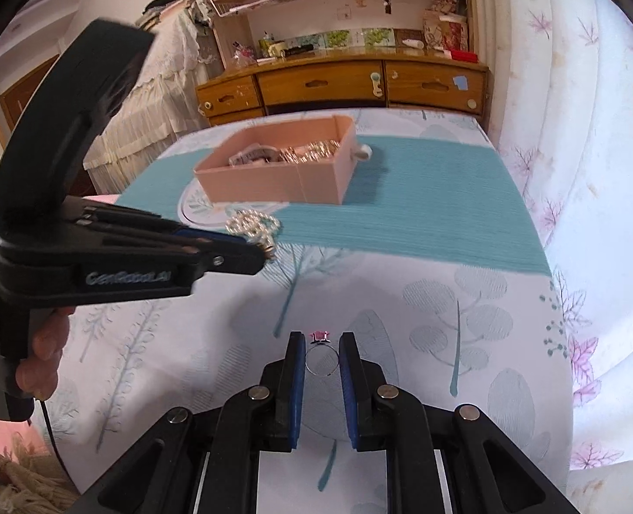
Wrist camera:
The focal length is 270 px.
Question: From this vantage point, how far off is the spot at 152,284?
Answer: 8.4 centimetres

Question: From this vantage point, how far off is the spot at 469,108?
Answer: 69.5 centimetres

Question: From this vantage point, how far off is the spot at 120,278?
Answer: 7.1 centimetres

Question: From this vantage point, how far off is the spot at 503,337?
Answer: 14.2 centimetres

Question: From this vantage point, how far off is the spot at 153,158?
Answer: 126.0 centimetres

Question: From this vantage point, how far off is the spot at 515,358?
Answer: 12.9 centimetres

